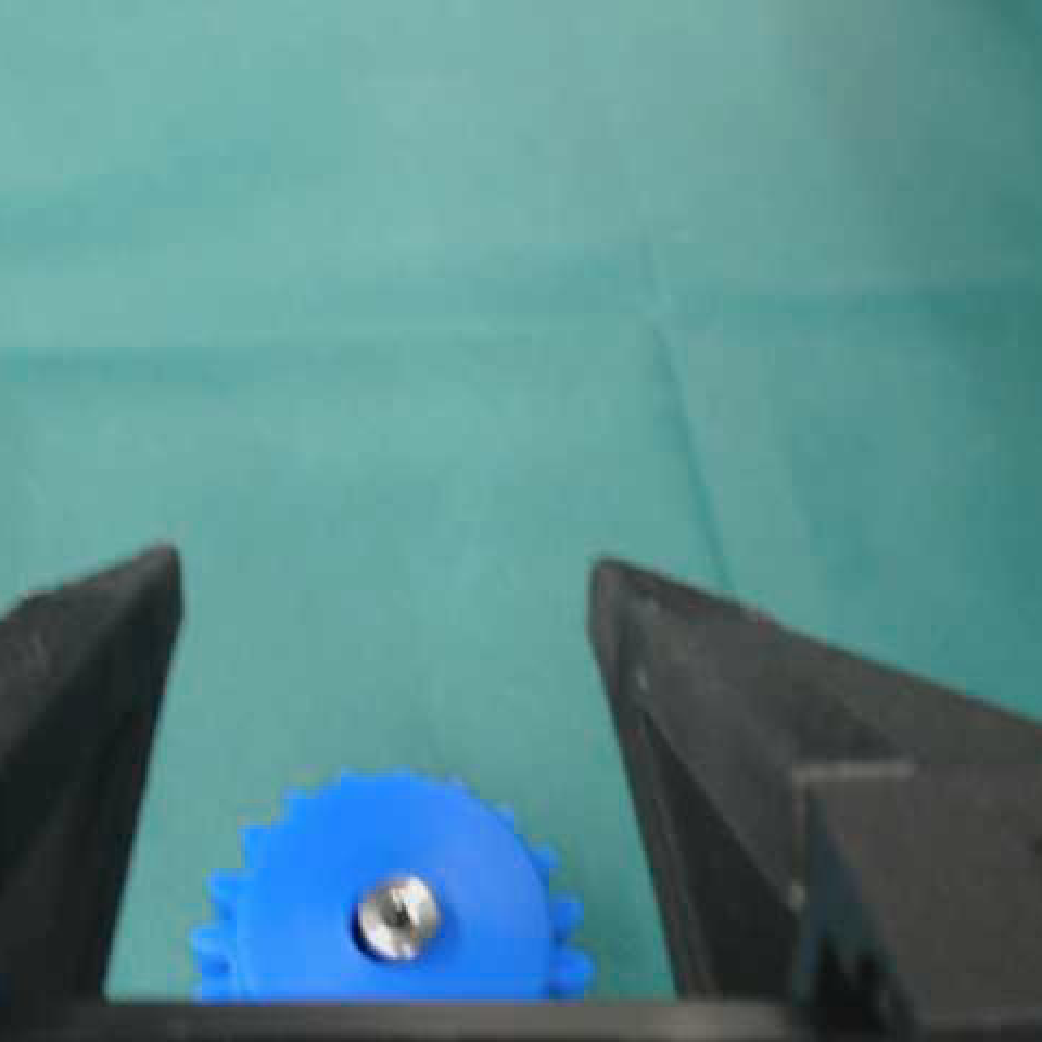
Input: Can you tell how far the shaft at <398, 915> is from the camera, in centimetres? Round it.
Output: 21 centimetres
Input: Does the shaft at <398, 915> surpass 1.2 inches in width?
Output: no
